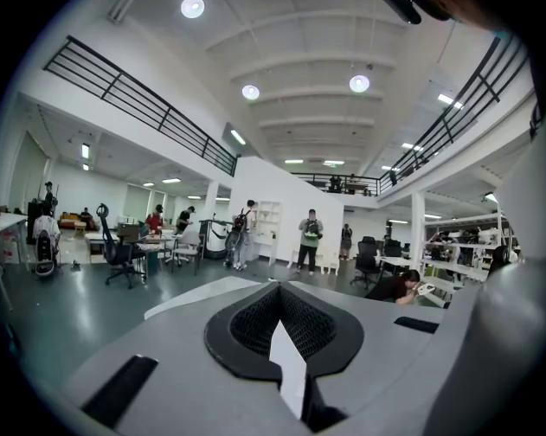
Q: Nearer to camera: point (254, 160), or point (292, 169)? Tell me briefly.
A: Point (254, 160), I think.
Q: Which one is more in the foreground, point (182, 246) or point (220, 247)? Tell me briefly.
A: Point (182, 246), it seems.
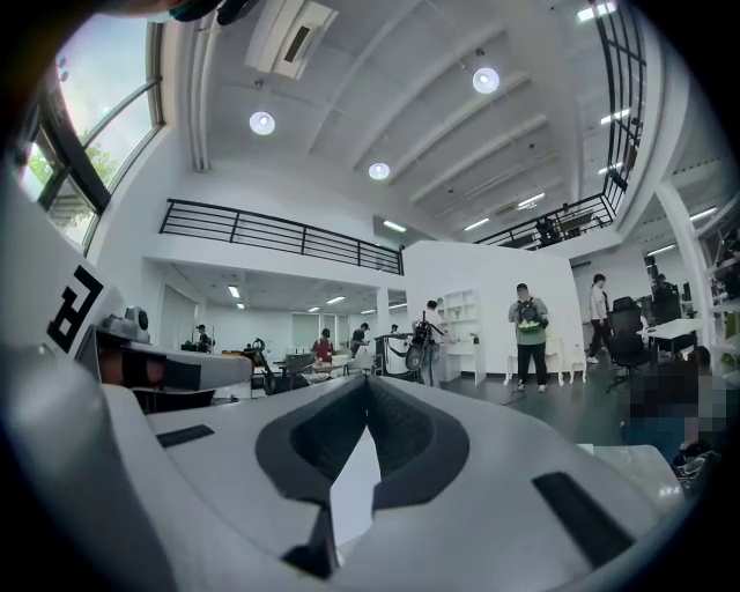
Q: Nearer to camera: point (261, 185), or point (436, 224)? Tell me briefly.
A: Point (261, 185), I think.
Q: Which one is more in the foreground, point (265, 266) or point (281, 215)? Tell me briefly.
A: Point (265, 266), it seems.
